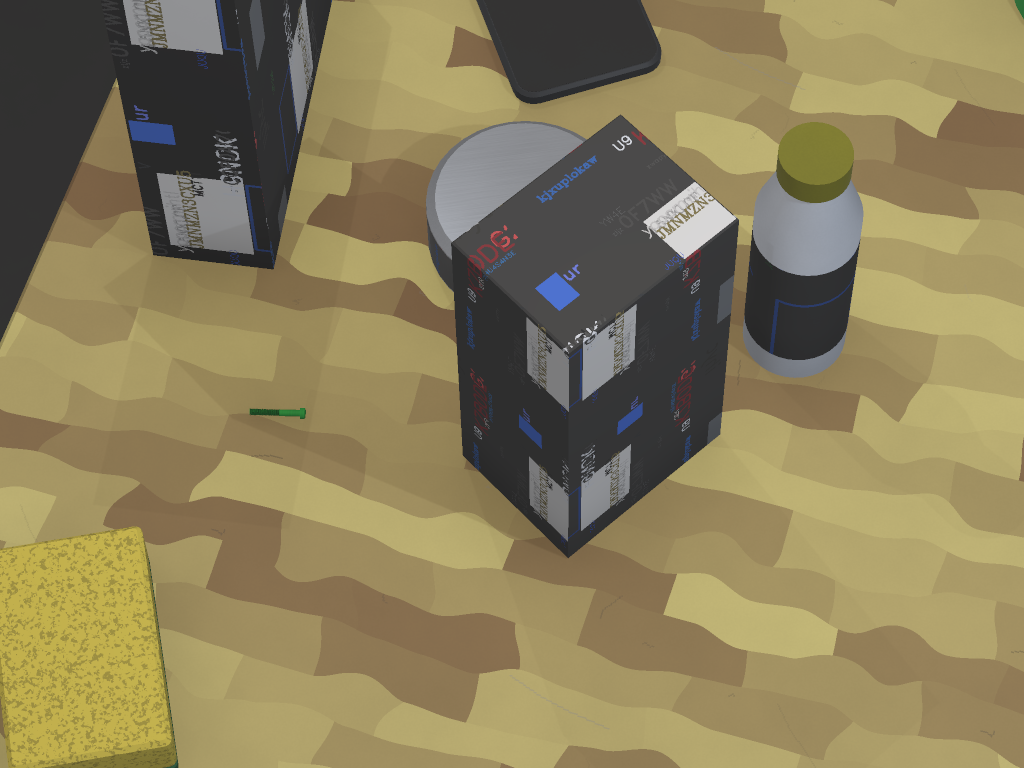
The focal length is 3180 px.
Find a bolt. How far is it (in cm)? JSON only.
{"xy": [279, 412], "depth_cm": 135.5}
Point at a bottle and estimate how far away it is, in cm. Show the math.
Pixel: (803, 254)
Endpoints: (751, 244), (857, 255)
Span in pixels = √((857 - 751)² + (255 - 244)²) = 107 px
Real span ≈ 4.3 cm
Depth = focal length × real span / span in pixels = 3180 × 4.3 / 107 = 127.8 cm
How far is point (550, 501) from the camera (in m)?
1.295
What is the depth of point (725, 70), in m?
1.446
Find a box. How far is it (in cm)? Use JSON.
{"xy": [593, 333], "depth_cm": 118.1}
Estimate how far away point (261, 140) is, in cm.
132.4
